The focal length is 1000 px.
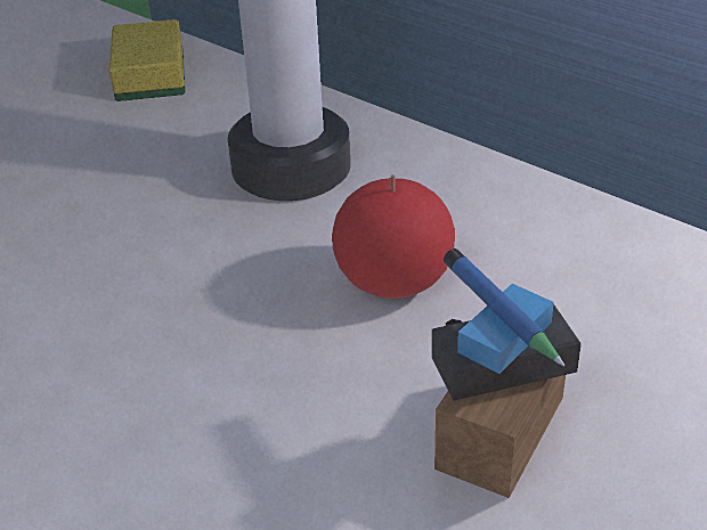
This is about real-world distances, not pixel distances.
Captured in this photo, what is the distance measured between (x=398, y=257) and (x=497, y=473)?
143 mm

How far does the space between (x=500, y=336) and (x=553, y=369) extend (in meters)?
0.040

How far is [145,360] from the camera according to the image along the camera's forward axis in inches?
22.61

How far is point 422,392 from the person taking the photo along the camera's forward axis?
546mm

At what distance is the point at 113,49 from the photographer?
2.737 feet

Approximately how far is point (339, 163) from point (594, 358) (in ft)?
0.768

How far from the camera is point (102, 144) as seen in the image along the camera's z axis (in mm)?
770

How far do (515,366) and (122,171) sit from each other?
14.87 inches

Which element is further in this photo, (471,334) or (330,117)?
(330,117)

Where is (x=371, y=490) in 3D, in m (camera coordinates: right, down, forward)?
(0.009, 0.111, 0.493)

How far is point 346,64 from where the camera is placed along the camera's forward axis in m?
1.016

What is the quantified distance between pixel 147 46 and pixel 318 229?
273 mm

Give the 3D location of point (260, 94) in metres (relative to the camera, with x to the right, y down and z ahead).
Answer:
(-0.062, -0.114, 0.670)

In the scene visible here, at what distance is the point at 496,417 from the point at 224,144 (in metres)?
0.375

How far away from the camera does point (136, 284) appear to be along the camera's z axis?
63.1 centimetres

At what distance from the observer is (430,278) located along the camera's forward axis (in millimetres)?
584

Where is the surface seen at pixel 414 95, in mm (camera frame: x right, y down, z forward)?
(59, -165, 973)

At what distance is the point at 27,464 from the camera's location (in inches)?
20.28

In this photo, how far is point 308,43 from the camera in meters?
0.653
